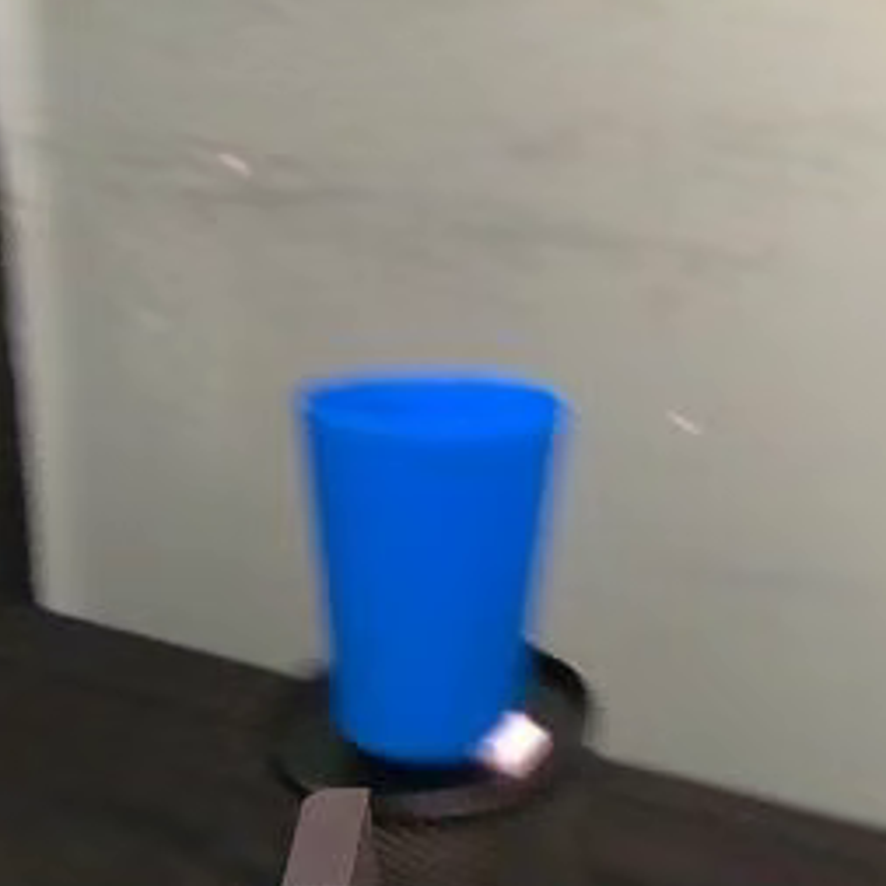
I'd like to know the width of the blue cup.
Answer:
The blue cup: about 4.9 centimetres.
what length is the blue cup
Answer:
Around 9.4 centimetres, longest side.
In this picture, how far from the camera is the blue cup?
Answer:
Estimated at 29.3 centimetres.
